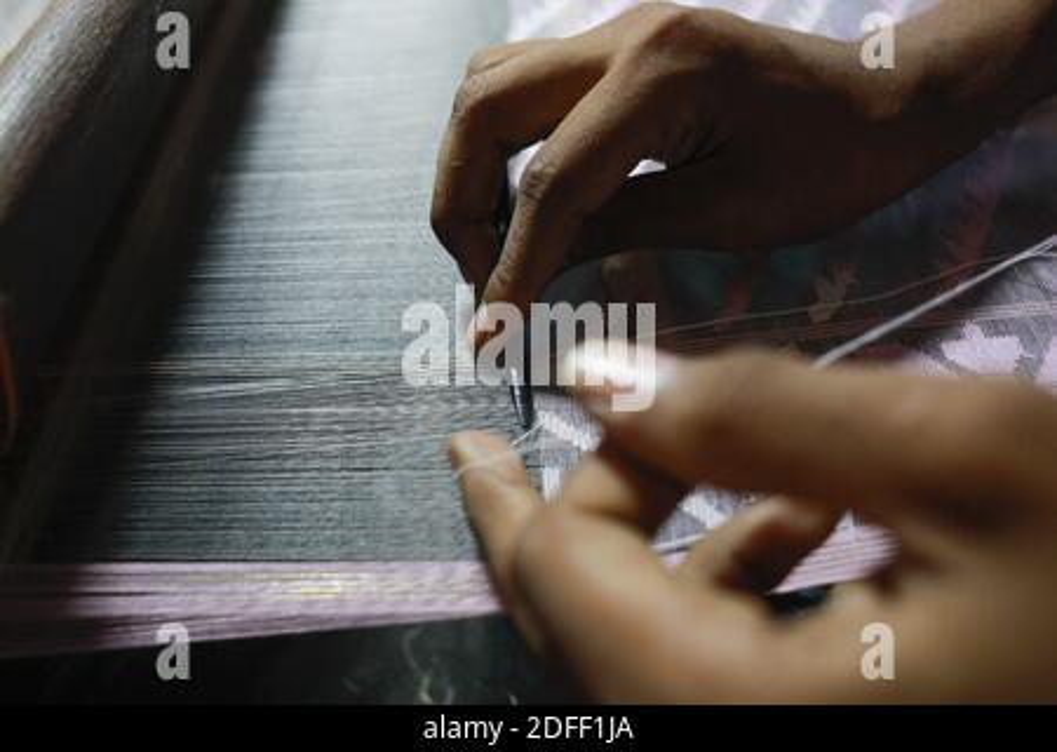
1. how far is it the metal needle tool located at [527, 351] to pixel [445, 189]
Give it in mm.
38 mm
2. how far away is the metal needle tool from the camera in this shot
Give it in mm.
319 mm
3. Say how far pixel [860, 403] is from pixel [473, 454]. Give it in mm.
99 mm
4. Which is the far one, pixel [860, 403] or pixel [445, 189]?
pixel [445, 189]
